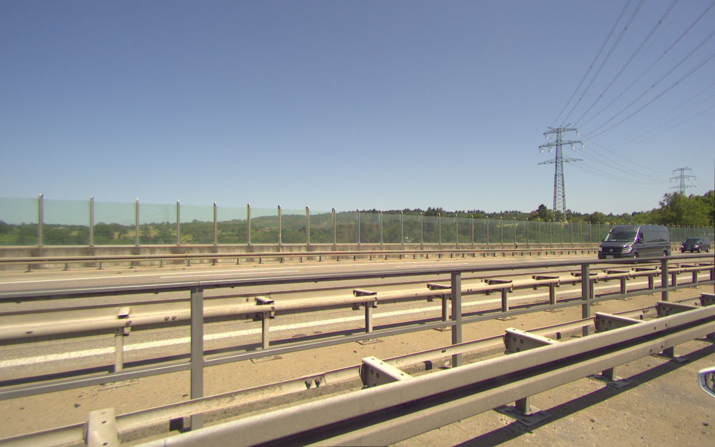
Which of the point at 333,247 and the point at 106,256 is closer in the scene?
the point at 106,256

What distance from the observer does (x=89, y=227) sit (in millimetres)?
18868

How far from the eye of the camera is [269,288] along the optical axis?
414 inches

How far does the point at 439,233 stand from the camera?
31.3 m

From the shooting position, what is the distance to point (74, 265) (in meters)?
17.9

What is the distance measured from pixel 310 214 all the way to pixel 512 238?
22.0 m

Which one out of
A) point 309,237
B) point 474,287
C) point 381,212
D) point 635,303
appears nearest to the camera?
point 474,287

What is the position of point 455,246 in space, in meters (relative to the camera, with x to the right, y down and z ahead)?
(7.98, 1.66, 30.58)

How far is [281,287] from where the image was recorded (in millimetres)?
10424

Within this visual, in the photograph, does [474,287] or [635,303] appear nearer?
[474,287]

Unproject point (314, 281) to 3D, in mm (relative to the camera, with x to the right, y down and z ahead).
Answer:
(-1537, 1765, 12280)

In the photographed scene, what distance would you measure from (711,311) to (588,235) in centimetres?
4607

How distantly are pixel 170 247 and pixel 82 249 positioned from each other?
4.00 meters

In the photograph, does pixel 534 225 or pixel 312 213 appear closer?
pixel 312 213

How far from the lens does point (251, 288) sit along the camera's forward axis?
1047 cm

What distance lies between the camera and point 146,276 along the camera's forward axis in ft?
45.4

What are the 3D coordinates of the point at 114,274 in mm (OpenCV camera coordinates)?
(-10105, 1908, 15060)

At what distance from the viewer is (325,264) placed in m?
20.3

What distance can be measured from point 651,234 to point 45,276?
34.4 m

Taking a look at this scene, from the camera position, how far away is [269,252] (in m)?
22.3

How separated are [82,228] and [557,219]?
4228 cm

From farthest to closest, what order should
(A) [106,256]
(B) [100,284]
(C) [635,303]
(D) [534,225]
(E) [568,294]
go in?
(D) [534,225] → (A) [106,256] → (B) [100,284] → (E) [568,294] → (C) [635,303]

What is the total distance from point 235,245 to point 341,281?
490 inches
